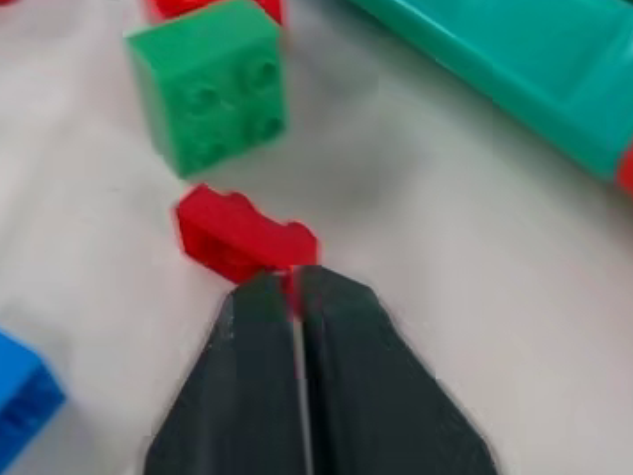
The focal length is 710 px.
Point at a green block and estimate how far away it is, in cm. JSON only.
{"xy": [207, 66], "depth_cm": 15.5}
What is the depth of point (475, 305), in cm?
14.3
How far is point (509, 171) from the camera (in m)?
0.165
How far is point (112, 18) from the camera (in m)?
0.220
